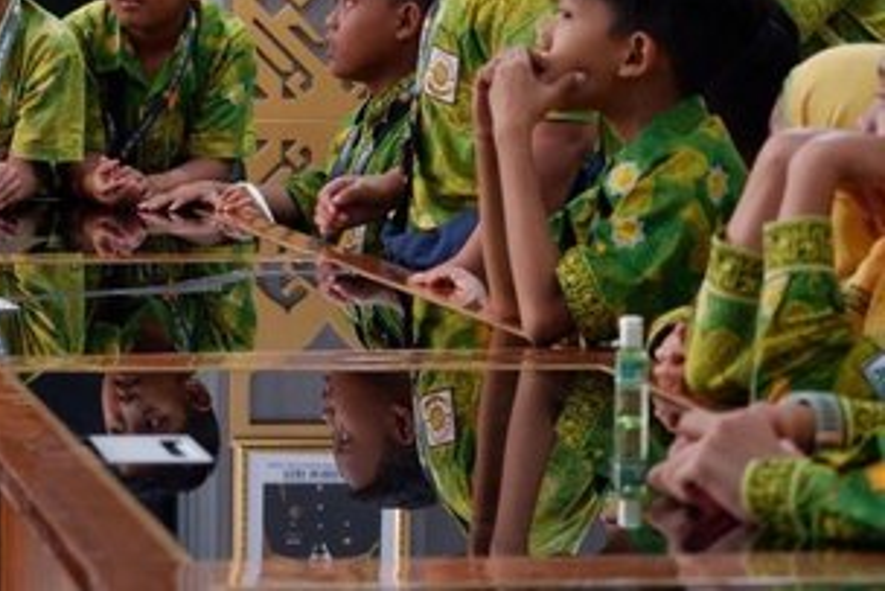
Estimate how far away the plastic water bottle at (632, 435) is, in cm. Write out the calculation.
Edge pixels: (631, 314), (630, 530)
True span ≈ 15.6 cm
Apparent span = √((631 - 630)² + (530 - 314)²) = 216 px
Focal length ≈ 4020 px
Depth = focal length · true span / apparent span = 4020 · 15.6 / 216 = 290.3 cm
